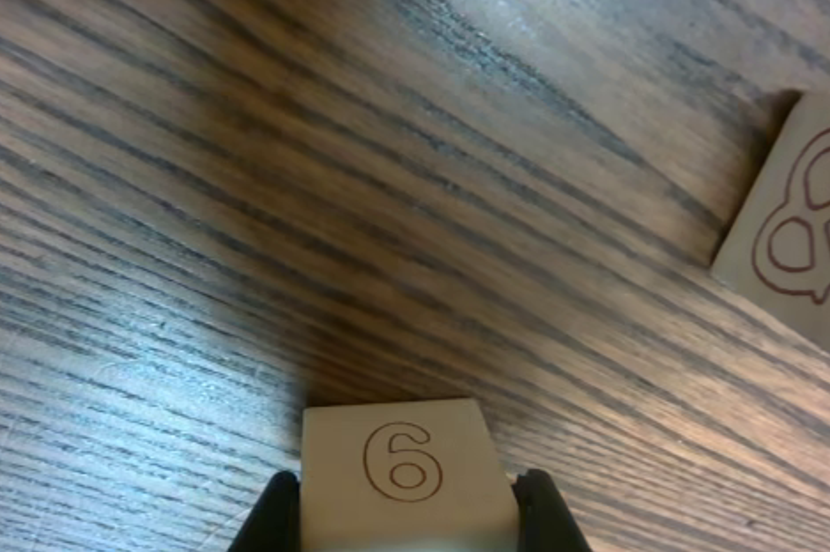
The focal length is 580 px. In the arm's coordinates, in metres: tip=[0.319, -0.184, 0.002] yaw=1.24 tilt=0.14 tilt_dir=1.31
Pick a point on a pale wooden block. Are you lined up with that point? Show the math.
Pale wooden block: pixel (407, 503)
Going straight down, the gripper lands at: (394, 505)
Offset right in the image ≈ 0.000 m
Offset up in the image ≈ 0.013 m
Image right, in the arm's axes = (cos(yaw), sin(yaw)) = (cos(1.24), sin(1.24)) = (0.325, 0.946)
Image up, in the arm's axes = (-sin(yaw), cos(yaw)) = (-0.946, 0.325)
Move = offset right × image right + offset up × image up = 0.000 × (0.325, 0.946) + 0.013 × (-0.946, 0.325) = (-0.012, 0.004) m
Target = tip + move = (0.319, -0.184) + (-0.012, 0.004) = (0.307, -0.180) m
Distance to move = √((-0.012)² + 0.004²) = 0.013 m
Lined up (within 0.02 m)? 0.013 < 0.02, so yes
